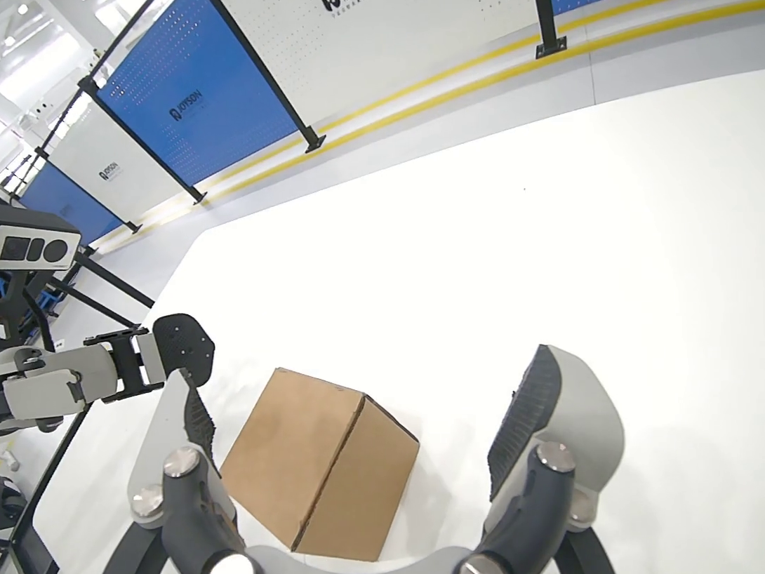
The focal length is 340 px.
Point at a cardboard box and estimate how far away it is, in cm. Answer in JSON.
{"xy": [318, 462], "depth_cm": 17.6}
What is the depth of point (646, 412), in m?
0.184
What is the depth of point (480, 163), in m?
0.370
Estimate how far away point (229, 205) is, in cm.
199.4
